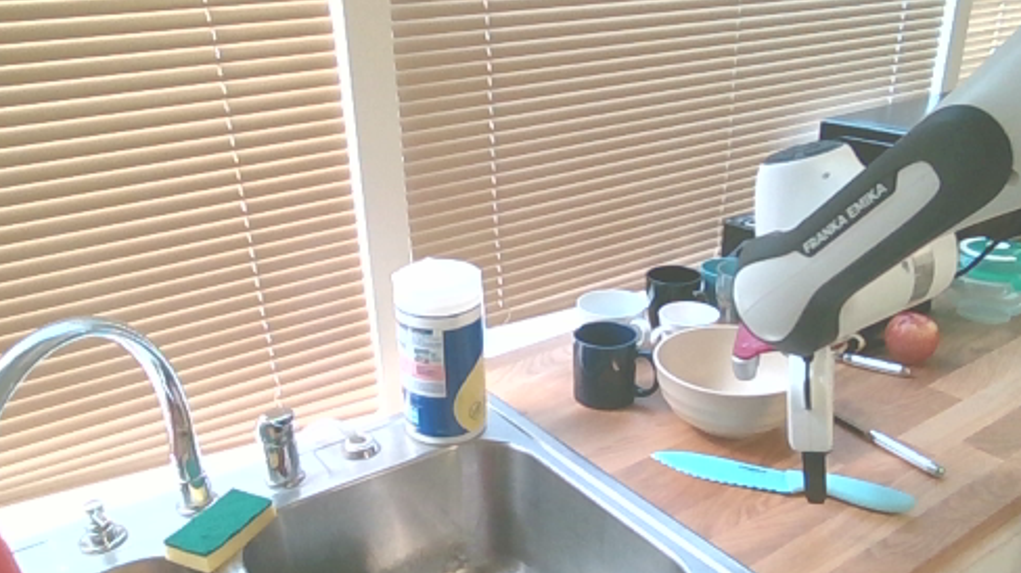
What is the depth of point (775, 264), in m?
0.614
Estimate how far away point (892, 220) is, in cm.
52.0
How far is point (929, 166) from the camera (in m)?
0.490
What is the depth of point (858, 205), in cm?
53.7
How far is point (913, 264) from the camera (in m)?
0.625
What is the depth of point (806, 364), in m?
0.712
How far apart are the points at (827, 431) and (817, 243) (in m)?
0.223
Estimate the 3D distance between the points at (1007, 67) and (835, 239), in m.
0.140
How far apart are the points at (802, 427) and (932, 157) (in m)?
0.310
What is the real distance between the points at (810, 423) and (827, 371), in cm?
4.8
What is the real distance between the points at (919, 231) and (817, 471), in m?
0.354
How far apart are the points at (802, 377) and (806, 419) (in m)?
0.043
